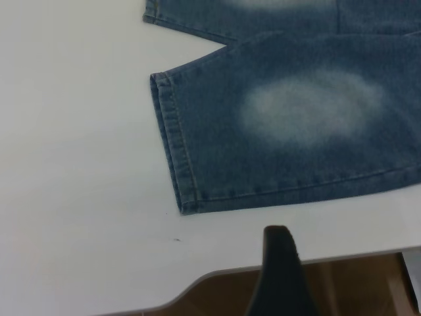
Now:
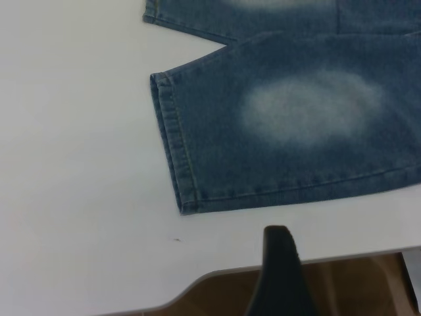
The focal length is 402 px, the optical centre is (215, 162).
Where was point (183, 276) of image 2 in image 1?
[183, 276]
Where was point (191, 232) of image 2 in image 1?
[191, 232]
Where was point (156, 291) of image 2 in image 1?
[156, 292]
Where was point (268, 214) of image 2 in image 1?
[268, 215]
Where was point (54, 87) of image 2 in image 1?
[54, 88]
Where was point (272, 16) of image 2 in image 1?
[271, 16]
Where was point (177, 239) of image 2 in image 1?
[177, 240]
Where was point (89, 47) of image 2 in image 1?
[88, 47]
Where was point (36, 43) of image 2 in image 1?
[36, 43]
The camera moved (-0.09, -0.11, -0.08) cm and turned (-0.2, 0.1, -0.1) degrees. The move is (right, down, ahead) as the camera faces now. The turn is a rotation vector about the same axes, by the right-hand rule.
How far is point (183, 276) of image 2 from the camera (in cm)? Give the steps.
Match in image 1: (183, 276)
Lens distortion: small
Without the rotation = (183, 276) rotated by (0.2, -0.1, 0.1) degrees = (182, 274)
Disparity in y = 274 - 276 = -2 px, too small to triangulate
Depth ≈ 35.9 cm
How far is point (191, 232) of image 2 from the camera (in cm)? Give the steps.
Match in image 1: (191, 232)
Lens distortion: small
Without the rotation = (191, 232) rotated by (0.2, -0.1, 0.1) degrees = (190, 231)
Disparity in x = 190 - 191 = -1 px, too small to triangulate
Depth ≈ 38.0 cm
